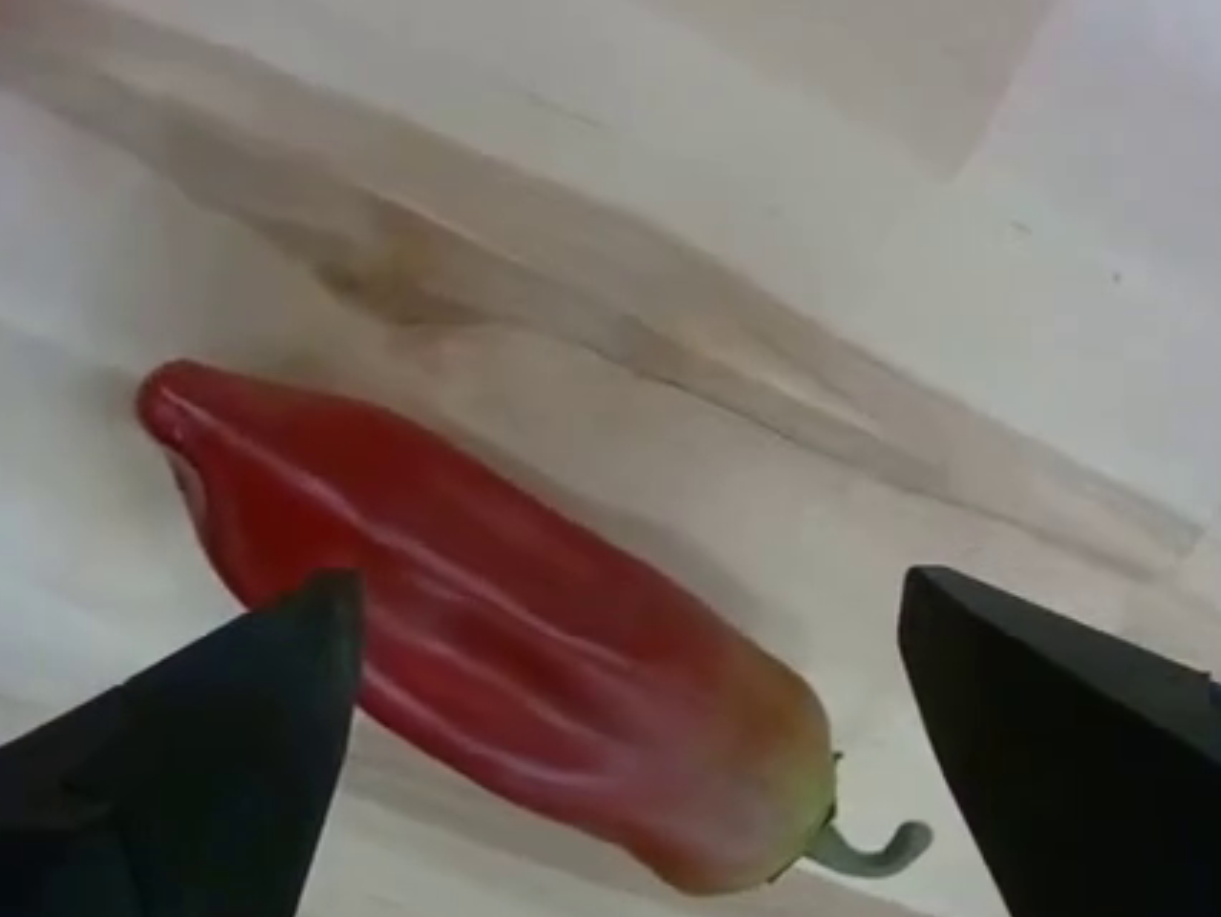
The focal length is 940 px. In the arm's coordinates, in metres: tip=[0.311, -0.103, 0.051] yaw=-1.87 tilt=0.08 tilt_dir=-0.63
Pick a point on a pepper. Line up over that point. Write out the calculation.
Pepper: pixel (563, 677)
Going straight down, the gripper lands at: (618, 469)
Error right in the picture ≈ -0.011 m
Error up in the picture ≈ -0.023 m
Picture right, in the arm's axes = (cos(yaw), sin(yaw)) = (cos(-1.87), sin(-1.87)) = (-0.295, -0.956)
Picture up, in the arm's axes = (-sin(yaw), cos(yaw)) = (0.956, -0.295)
Move = error right × picture right + error up × picture up = -0.011 × (-0.295, -0.956) + (-0.023) × (0.956, -0.295) = (-0.019, 0.017) m
Goal = tip + move = (0.311, -0.103) + (-0.019, 0.017) = (0.292, -0.086) m
Length of the move = √((-0.019)² + 0.017²) = 0.025 m
Lined up before moving (within 0.02 m)? 0.025 ≥ 0.02, so no
